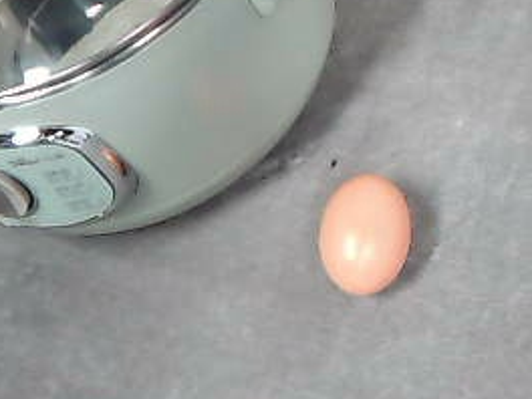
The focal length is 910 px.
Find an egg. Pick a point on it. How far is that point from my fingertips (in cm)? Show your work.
Where the fingertips would meet: at (301, 346), depth: about 12.3 cm
Egg: at (365, 232), depth: about 41.1 cm
Forward = object depth - fingertip depth = 41.1 - 12.3 = 28.8 cm
Right of the fingertips: about 3.1 cm
Down from the fingertips: about 1.8 cm
Distance = sqrt(forward^2 + right^2 + down^2) = sqrt(28.8^2 + 3.1^2 + 1.8^2) = 29.0 cm
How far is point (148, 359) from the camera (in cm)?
44.8
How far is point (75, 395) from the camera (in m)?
0.45
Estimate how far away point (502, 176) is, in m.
0.45
